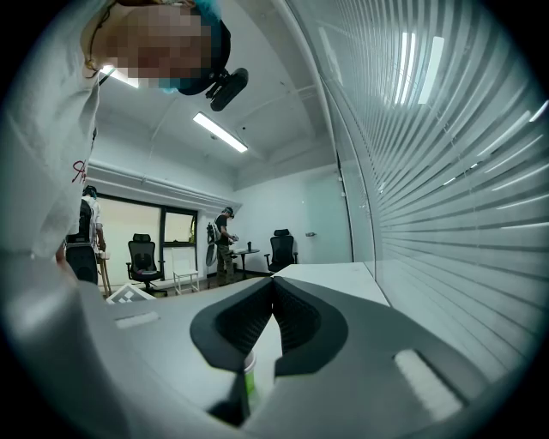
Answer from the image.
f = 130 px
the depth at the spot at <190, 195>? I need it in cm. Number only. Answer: 274.2
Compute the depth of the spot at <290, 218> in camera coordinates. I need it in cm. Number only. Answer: 312.9
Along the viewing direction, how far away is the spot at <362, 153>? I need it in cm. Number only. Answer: 55.6
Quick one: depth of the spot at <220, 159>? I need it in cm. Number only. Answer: 372.4
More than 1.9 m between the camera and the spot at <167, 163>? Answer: yes
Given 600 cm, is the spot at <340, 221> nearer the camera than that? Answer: yes
